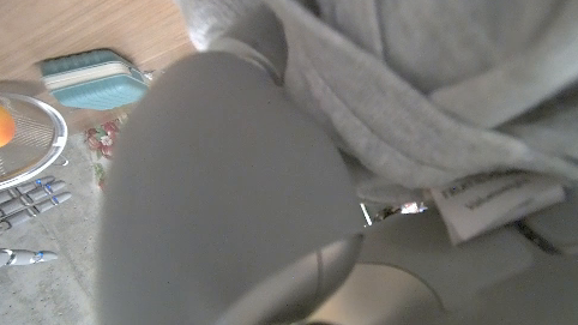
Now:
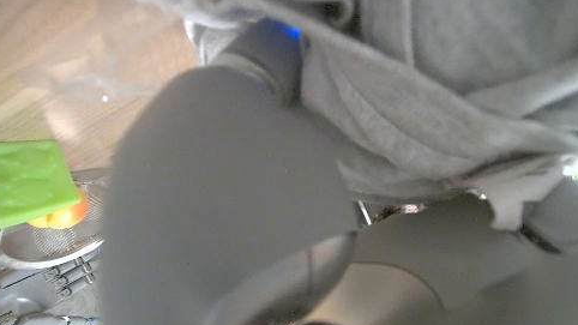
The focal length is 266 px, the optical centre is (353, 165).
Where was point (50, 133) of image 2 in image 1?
out of view
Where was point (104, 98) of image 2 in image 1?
out of view
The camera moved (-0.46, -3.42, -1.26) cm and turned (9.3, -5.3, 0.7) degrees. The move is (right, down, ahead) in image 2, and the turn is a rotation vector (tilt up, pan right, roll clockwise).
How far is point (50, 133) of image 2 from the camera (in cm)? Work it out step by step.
Same point in image 1: out of view, so can't triangulate
Depth by eye ≈ 20.9 cm
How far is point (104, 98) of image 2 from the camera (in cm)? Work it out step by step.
Same point in image 1: out of view, so can't triangulate
Depth by eye ≈ 18.8 cm
